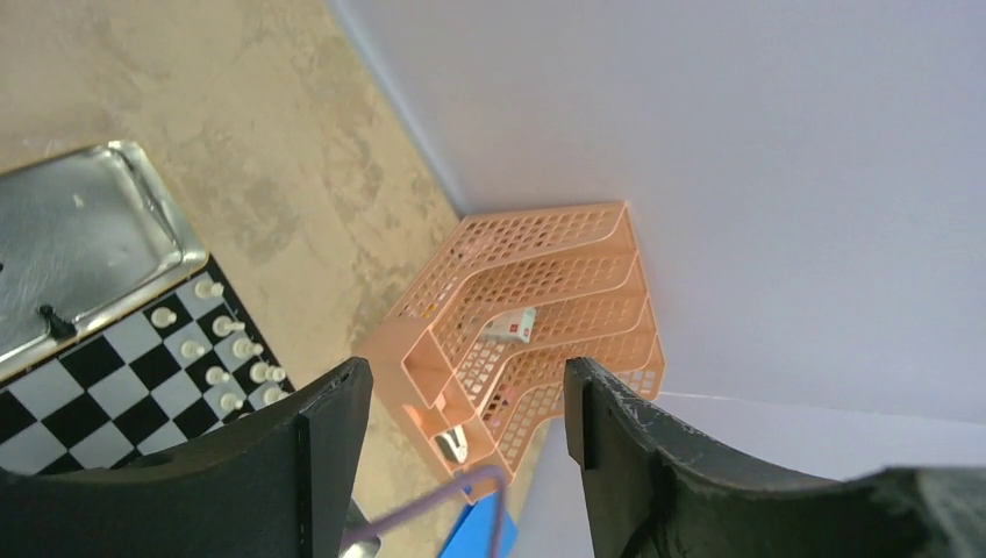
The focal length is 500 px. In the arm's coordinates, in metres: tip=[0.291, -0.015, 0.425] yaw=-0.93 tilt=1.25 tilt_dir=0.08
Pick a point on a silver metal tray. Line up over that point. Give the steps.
Silver metal tray: at (100, 244)
Spot straight below the gripper: (18, 345)
Error right in the picture ≈ 0.043 m
Error up in the picture ≈ 0.081 m
Picture right, in the arm's axes = (cos(yaw), sin(yaw)) = (cos(-0.93), sin(-0.93)) = (0.598, -0.802)
Picture up, in the arm's axes = (-sin(yaw), cos(yaw)) = (0.802, 0.598)
Move = error right * picture right + error up * picture up = 0.043 * (0.598, -0.802) + 0.081 * (0.802, 0.598) = (0.091, 0.014) m
Goal = tip + move = (0.291, -0.015) + (0.091, 0.014) = (0.382, -0.001) m
Distance to move = sqrt(0.091^2 + 0.014^2) = 0.092 m
Already lined up (within 0.02 m)? 0.092 >= 0.02, so no
